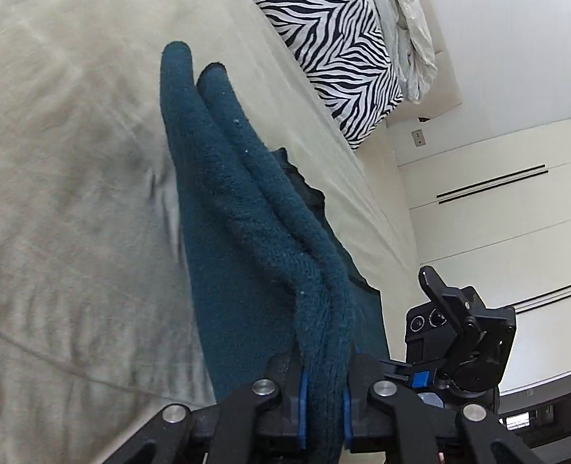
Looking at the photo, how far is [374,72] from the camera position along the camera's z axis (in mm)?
713

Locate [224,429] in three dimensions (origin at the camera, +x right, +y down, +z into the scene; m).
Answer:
(-0.016, 0.048, 0.060)

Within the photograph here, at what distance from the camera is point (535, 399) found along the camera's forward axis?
2.017 meters

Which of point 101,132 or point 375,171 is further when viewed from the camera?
point 375,171

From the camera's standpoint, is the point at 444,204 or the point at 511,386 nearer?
the point at 511,386

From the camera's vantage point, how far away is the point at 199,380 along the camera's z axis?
0.174 meters

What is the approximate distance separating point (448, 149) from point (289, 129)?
245.6 cm

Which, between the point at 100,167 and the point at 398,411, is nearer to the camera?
the point at 398,411

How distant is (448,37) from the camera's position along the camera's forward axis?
143.7cm

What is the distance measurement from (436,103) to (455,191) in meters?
0.743

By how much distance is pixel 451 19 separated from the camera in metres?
1.318

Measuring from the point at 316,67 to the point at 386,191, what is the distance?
21.50 inches

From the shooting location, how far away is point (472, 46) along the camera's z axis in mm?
1437

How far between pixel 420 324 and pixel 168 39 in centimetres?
37.6

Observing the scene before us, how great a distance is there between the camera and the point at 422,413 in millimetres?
58

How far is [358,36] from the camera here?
632 millimetres

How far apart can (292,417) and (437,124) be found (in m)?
2.570

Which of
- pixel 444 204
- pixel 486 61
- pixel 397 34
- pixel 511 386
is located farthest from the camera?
pixel 444 204

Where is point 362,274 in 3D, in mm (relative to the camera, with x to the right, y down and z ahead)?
(143, 80, 532)

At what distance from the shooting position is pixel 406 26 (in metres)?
0.742

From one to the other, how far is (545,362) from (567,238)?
907 mm

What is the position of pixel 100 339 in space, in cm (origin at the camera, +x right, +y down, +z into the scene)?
(-10.1, 5.4, 12.7)

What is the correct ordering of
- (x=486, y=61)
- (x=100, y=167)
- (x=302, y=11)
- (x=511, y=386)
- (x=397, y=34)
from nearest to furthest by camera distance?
1. (x=100, y=167)
2. (x=302, y=11)
3. (x=397, y=34)
4. (x=511, y=386)
5. (x=486, y=61)
